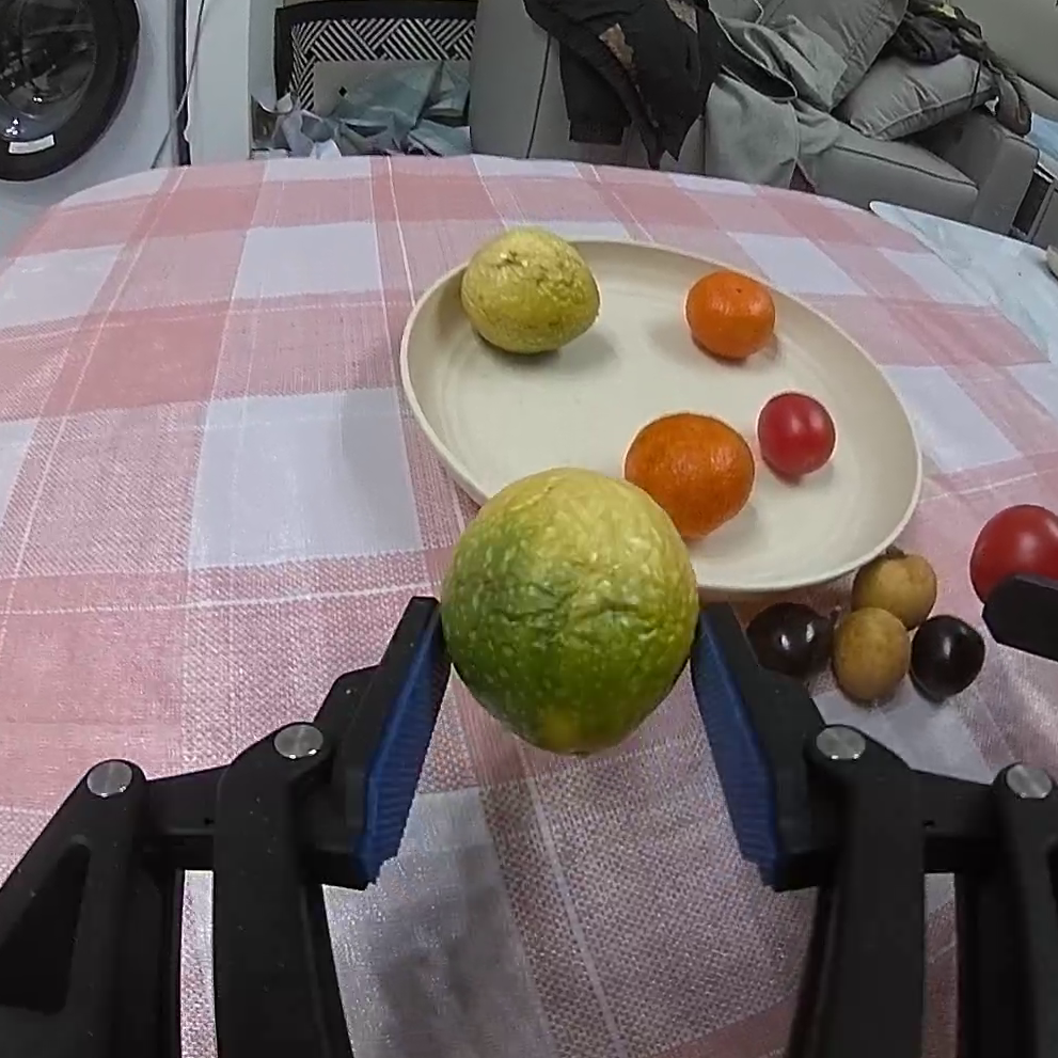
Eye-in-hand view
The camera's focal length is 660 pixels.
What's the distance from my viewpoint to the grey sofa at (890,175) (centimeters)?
123.2cm.
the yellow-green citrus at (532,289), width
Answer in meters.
0.049m.
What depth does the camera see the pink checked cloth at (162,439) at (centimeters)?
19.9cm.
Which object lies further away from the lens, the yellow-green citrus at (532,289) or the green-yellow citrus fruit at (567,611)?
The yellow-green citrus.
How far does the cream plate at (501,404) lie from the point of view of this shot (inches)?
9.3in.
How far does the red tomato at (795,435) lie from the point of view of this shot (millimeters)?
221mm.
